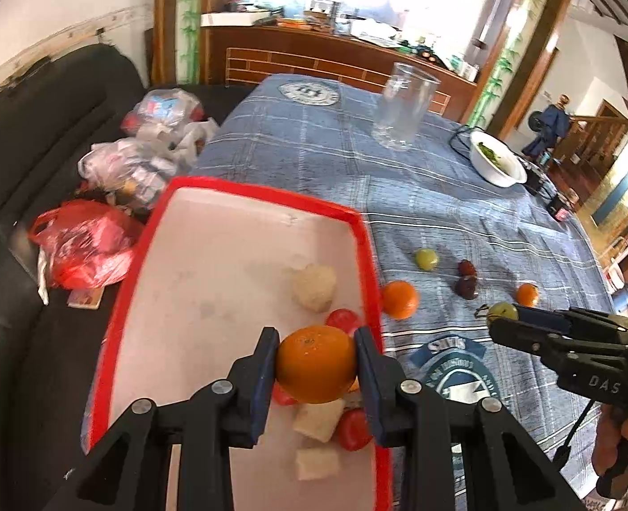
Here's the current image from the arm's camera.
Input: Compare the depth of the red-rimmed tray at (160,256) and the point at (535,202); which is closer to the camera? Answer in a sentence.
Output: It looks like the red-rimmed tray at (160,256) is nearer.
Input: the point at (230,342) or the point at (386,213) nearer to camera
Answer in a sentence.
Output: Pretty sure it's the point at (230,342).
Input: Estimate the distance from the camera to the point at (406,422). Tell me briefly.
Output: 6.5 cm from the camera.
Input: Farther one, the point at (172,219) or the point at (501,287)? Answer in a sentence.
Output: The point at (501,287) is further away.
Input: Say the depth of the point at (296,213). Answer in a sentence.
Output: I'd estimate 29.2 cm.
